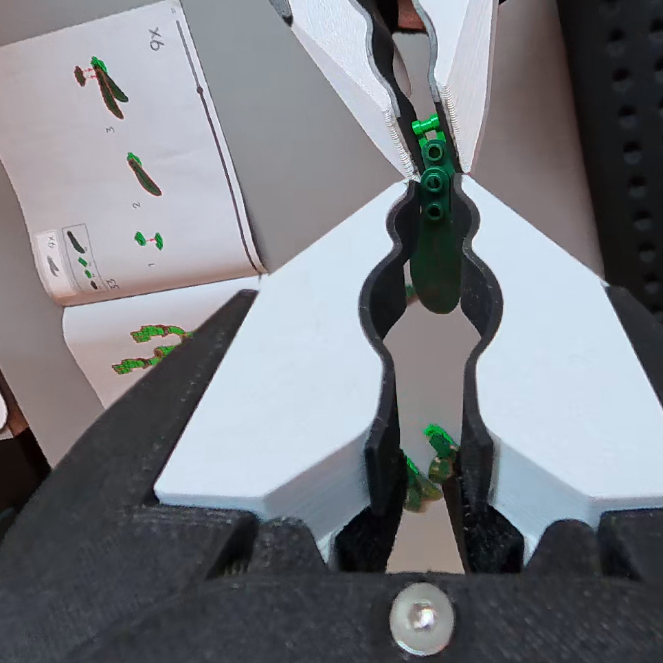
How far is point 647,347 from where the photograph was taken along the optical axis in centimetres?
7.7

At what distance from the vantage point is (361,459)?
0.074 meters

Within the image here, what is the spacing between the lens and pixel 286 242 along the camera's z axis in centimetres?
40.9

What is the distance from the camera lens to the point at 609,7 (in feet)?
0.845

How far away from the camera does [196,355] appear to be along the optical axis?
0.091m

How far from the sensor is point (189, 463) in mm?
76

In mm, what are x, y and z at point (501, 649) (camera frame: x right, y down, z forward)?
(15, 27, 52)

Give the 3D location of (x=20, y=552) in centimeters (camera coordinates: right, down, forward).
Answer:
(-3.2, 2.2, 7.2)

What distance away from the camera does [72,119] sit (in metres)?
0.414

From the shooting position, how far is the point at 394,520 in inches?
18.81

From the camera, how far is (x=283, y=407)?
0.081 metres
